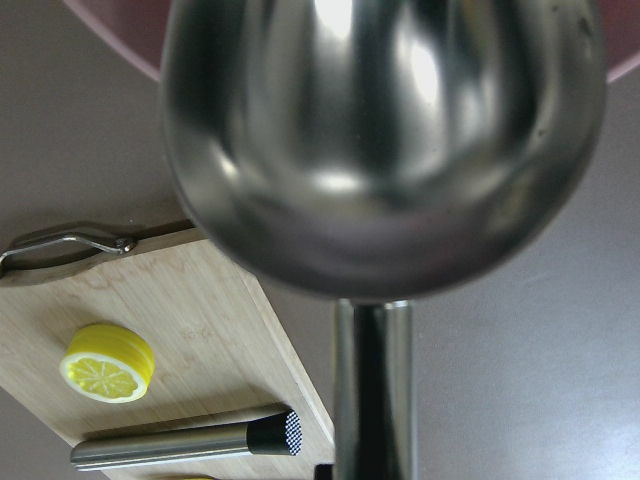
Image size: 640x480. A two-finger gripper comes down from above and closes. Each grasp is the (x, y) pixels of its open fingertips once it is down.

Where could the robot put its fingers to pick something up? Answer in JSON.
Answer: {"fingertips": [[55, 338], [167, 377]]}

